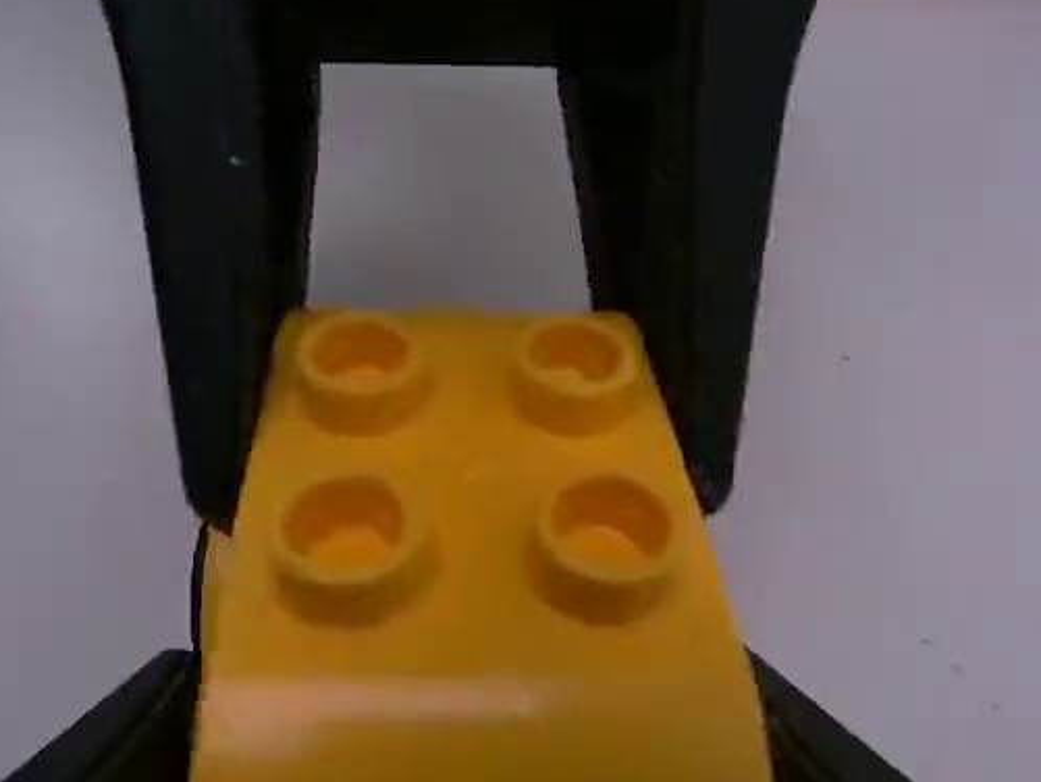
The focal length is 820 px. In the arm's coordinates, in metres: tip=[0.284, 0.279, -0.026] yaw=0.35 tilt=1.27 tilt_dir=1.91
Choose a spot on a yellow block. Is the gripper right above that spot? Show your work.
Yellow block: pixel (476, 674)
Where the gripper would land: (459, 693)
Gap right in the picture ≈ 0.000 m
Gap up in the picture ≈ -0.021 m, after correcting for the viewing angle (in raw pixels, the point is above the landing spot)
Picture right, in the arm's axes = (cos(yaw), sin(yaw)) = (cos(0.35), sin(0.35)) = (0.939, 0.343)
Picture up, in the arm's axes = (-sin(yaw), cos(yaw)) = (-0.343, 0.939)
Move = gap right × picture right + gap up × picture up = 0.000 × (0.939, 0.343) + (-0.021) × (-0.343, 0.939) = (0.007, -0.020) m
Goal = tip + move = (0.284, 0.279) + (0.007, -0.020) = (0.291, 0.259) m
Length of the move = √(0.007² + (-0.020)²) = 0.021 m
Lined up (within 0.02 m)? 0.021 ≥ 0.02, so no
